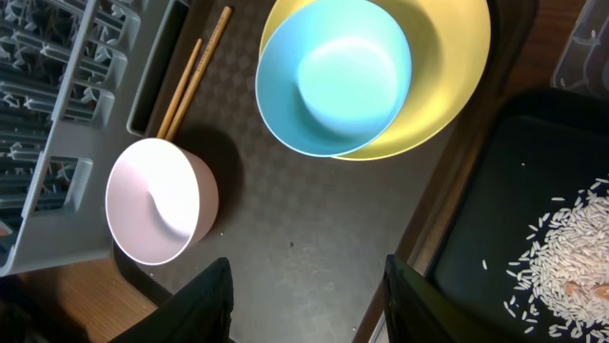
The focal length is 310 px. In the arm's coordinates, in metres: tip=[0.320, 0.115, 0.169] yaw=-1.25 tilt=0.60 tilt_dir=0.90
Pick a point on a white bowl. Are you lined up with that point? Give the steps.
White bowl: at (162, 190)
Spot straight below the gripper: (376, 225)
Offset right in the picture ≈ -0.232 m
Offset up in the picture ≈ 0.029 m
Picture right, in the arm's axes = (cos(yaw), sin(yaw)) = (cos(-1.25), sin(-1.25)) = (0.315, -0.949)
Picture up, in the arm's axes = (-sin(yaw), cos(yaw)) = (0.949, 0.315)
Move = offset right · picture right + offset up · picture up = -0.232 · (0.315, -0.949) + 0.029 · (0.949, 0.315) = (-0.046, 0.229) m
Target = tip + move = (0.320, 0.115) + (-0.046, 0.229) = (0.274, 0.344) m
Distance to move = √((-0.046)² + 0.229²) = 0.234 m
Lined up (within 0.02 m)? 0.234 ≥ 0.02, so no
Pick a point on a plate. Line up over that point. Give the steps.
Plate: at (444, 25)
Spot straight below the gripper: (376, 225)
Offset right in the picture ≈ 0.056 m
Offset up in the picture ≈ 0.157 m
Picture right, in the arm's axes = (cos(yaw), sin(yaw)) = (cos(-1.25), sin(-1.25)) = (0.315, -0.949)
Picture up, in the arm's axes = (-sin(yaw), cos(yaw)) = (0.949, 0.315)
Move = offset right · picture right + offset up · picture up = 0.056 · (0.315, -0.949) + 0.157 · (0.949, 0.315) = (0.167, -0.004) m
Target = tip + move = (0.320, 0.115) + (0.167, -0.004) = (0.487, 0.111) m
Distance to move = √(0.167² + (-0.004)²) = 0.167 m
Lined up before the move (within 0.02 m)? 0.167 ≥ 0.02, so no
